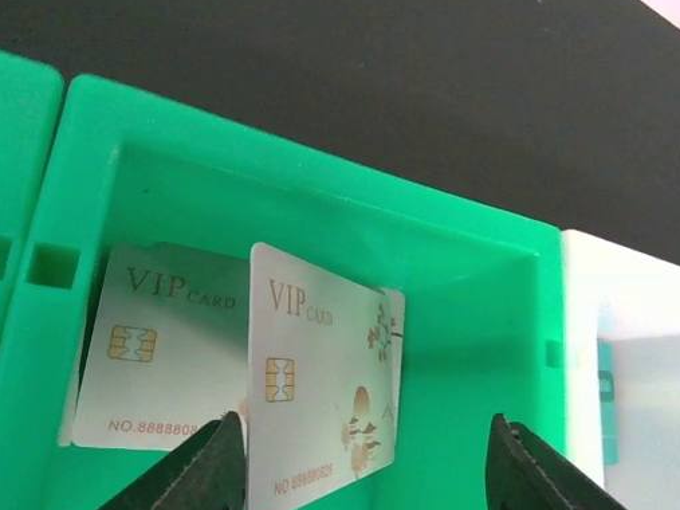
Which is nearer in depth, pixel (523, 227) or the bin tray seen at (337, 197)? Reply in plain English. -> The closer one is the bin tray seen at (337, 197).
For this image, determine the depth of pixel (589, 71). Measure in mm. Reply in plain English. -> Around 296 mm.
Now find how far the bin tray seen at (337, 197) is from pixel (542, 142). Measure in mm. Reply in plain English. -> Around 189 mm, point to point.
From pixel (354, 502), how far is pixel (672, 310)? Measure in mm. Reply in plain English. -> That's roughly 133 mm.
